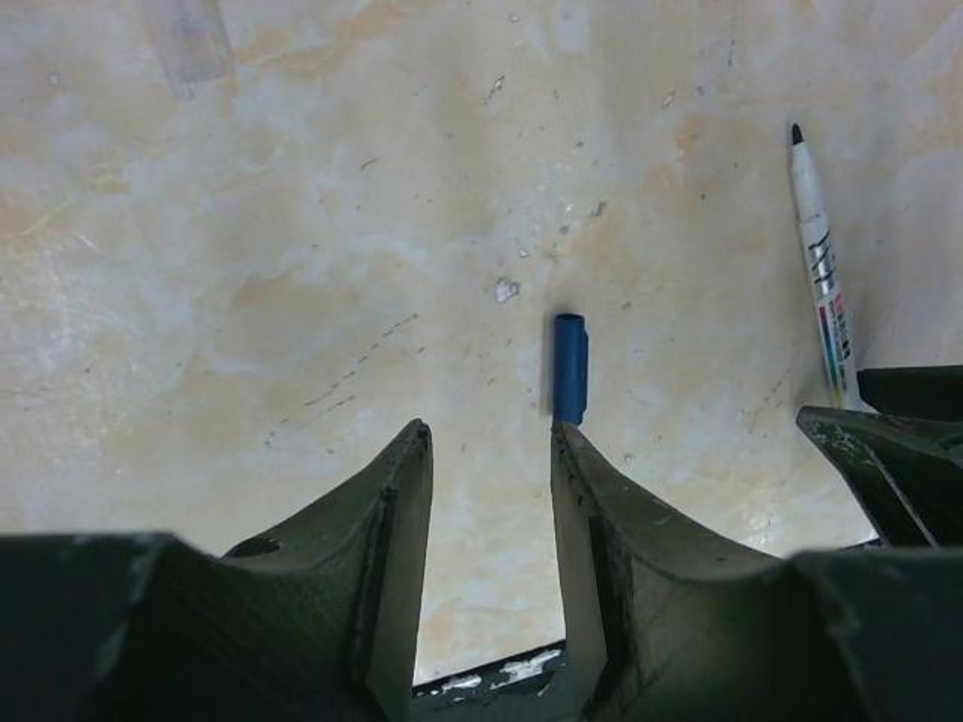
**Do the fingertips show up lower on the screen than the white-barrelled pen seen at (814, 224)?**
Yes

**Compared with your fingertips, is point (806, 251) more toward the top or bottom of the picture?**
Top

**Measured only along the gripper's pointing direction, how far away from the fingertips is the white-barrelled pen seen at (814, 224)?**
Around 0.105 metres

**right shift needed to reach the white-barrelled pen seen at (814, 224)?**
Yes

